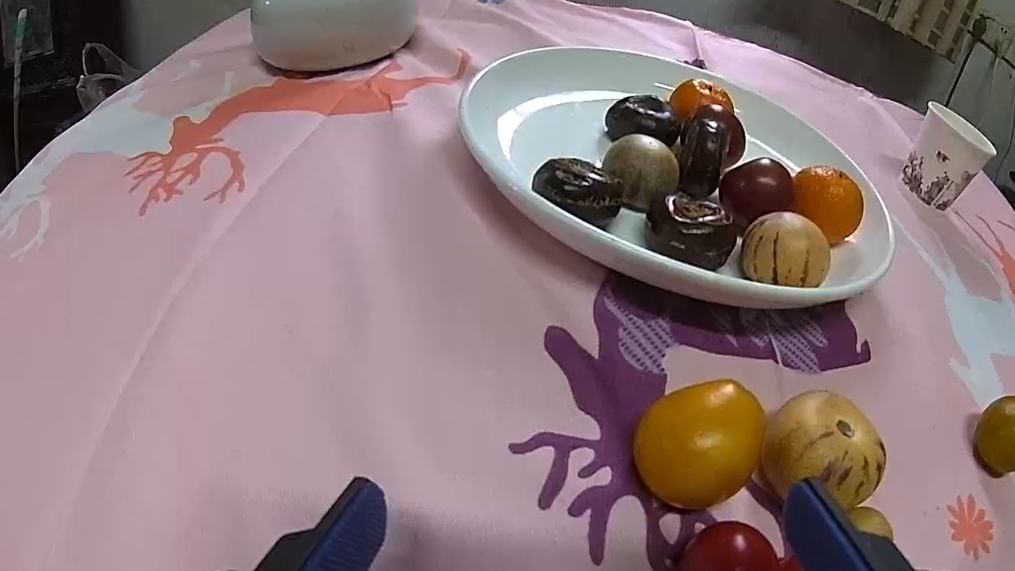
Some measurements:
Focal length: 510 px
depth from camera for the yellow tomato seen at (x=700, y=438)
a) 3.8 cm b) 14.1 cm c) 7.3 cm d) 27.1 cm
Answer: b
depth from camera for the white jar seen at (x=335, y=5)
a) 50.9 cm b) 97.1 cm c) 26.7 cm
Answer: c
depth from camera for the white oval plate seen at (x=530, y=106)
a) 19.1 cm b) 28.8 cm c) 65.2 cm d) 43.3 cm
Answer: b
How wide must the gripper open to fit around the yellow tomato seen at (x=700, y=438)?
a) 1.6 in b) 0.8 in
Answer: a
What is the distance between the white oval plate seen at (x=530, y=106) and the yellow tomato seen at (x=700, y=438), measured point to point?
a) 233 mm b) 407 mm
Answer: a
